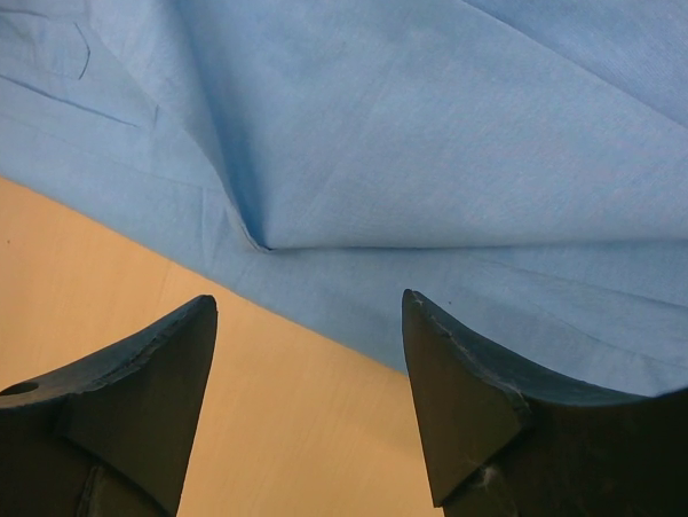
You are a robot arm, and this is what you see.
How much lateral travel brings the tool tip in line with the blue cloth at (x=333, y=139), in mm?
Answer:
10 mm right
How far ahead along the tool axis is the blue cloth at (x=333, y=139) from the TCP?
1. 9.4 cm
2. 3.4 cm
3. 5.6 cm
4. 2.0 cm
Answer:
1. 9.4 cm
